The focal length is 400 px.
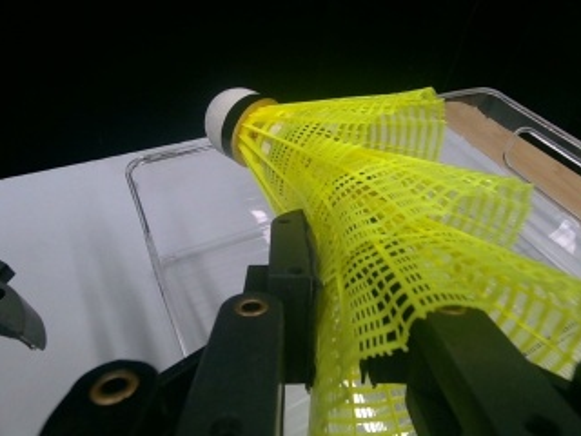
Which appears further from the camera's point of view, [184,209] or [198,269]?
[184,209]

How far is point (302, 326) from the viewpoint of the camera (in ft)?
0.242

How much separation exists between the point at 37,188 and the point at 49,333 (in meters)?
0.118

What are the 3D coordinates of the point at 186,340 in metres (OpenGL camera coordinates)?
(-0.055, -0.064, -0.207)

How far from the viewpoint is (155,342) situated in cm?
20.5

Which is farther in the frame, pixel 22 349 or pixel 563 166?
pixel 563 166

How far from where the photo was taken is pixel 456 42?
3.999 feet

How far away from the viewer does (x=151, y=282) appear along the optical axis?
0.231 metres

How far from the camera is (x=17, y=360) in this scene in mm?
192

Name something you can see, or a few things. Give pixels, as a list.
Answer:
- skirt (400, 264)

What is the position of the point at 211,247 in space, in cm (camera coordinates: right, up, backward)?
(-5.0, -1.9, -25.0)

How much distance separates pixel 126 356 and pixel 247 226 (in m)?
0.108

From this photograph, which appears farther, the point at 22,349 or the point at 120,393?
the point at 22,349

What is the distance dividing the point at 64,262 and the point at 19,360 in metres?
0.060

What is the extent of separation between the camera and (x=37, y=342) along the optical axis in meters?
0.104

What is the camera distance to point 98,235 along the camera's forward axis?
0.250 metres

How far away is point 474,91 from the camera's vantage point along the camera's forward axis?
279 millimetres

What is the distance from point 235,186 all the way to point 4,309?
0.204 meters
